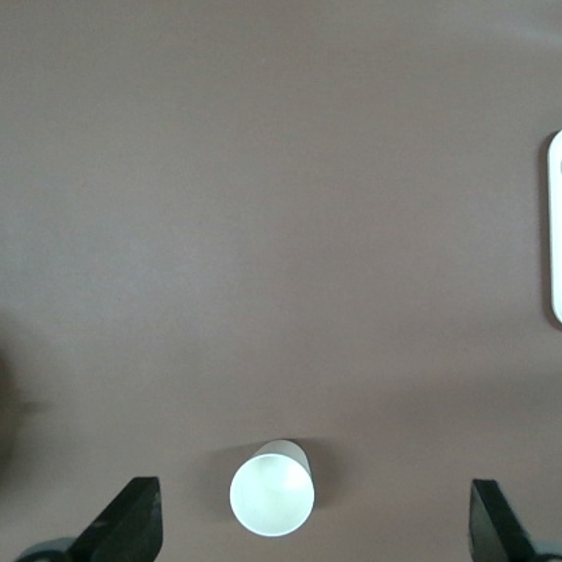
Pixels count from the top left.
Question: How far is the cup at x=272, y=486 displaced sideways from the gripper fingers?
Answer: 0.058 m to the left

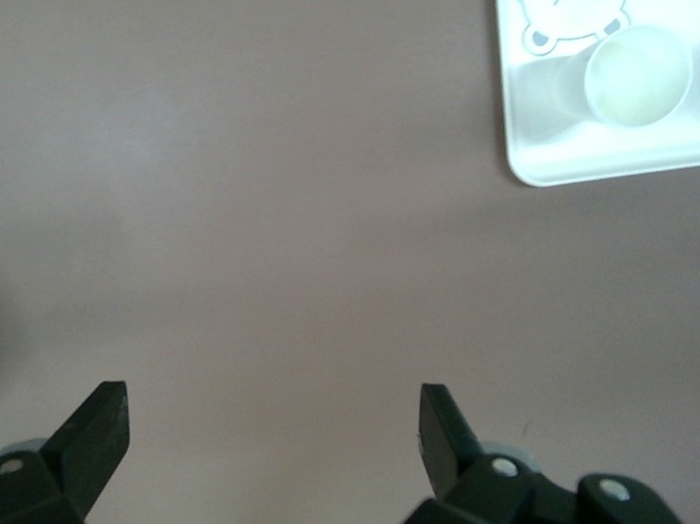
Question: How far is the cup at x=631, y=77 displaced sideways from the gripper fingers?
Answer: 0.286 m to the right

